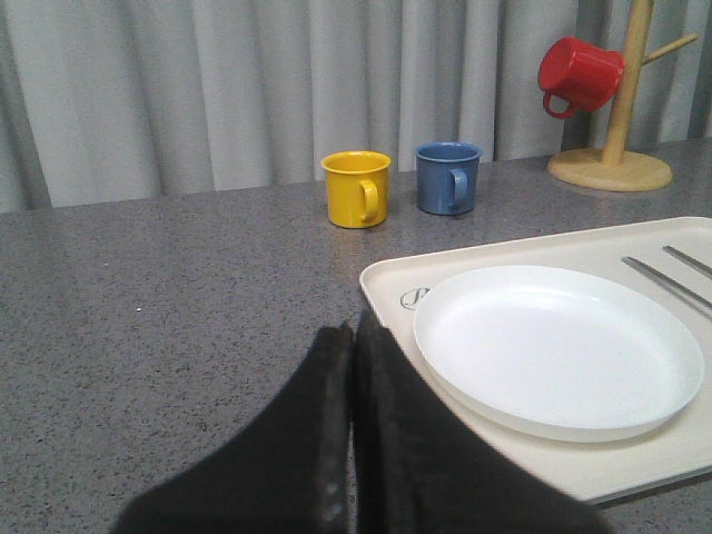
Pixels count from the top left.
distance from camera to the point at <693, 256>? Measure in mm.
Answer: 513 millimetres
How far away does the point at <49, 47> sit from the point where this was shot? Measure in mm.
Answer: 625 millimetres
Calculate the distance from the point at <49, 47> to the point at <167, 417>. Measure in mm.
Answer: 491 millimetres
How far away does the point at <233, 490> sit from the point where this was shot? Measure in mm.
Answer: 61 millimetres
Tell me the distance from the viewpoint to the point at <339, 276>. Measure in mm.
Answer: 508 millimetres
